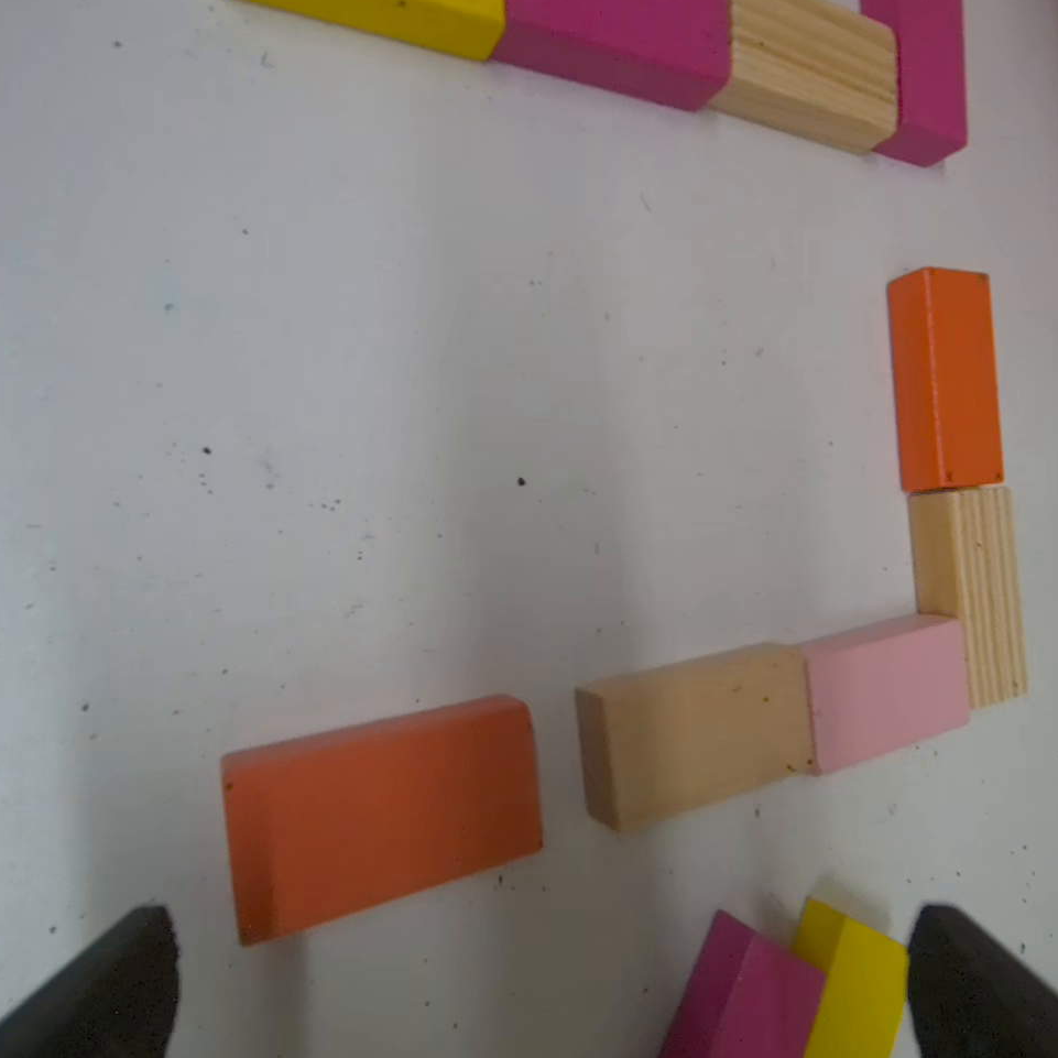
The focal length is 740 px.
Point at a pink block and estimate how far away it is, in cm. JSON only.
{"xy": [614, 4], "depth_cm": 17.9}
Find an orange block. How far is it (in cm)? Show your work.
Pixel: (372, 811)
Opposite edges: (230, 851), (537, 785)
Size in the image = √((537 − 230)² + (851 − 785)²) = 314 px
Physical size ≈ 6.0 cm
Distance = focal length × physical size / size in the image = 740 × 6.0 / 314 = 14.1 cm
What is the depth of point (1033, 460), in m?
0.26
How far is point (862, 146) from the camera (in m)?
0.23
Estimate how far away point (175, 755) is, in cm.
13.9
